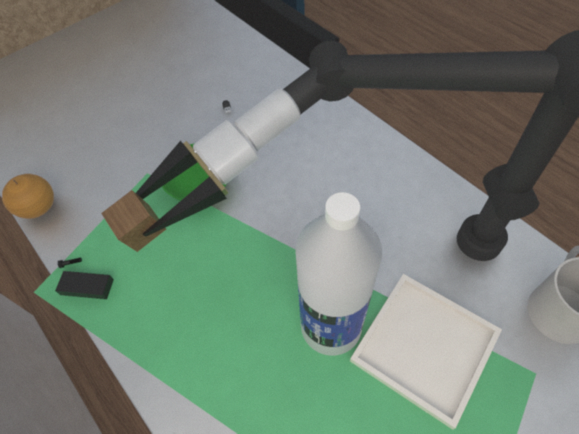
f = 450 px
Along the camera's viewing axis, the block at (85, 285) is 690 mm out.
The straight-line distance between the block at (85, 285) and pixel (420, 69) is 561 mm.
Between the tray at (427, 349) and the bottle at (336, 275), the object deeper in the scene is the tray.
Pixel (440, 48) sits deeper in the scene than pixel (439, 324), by 1719 mm.
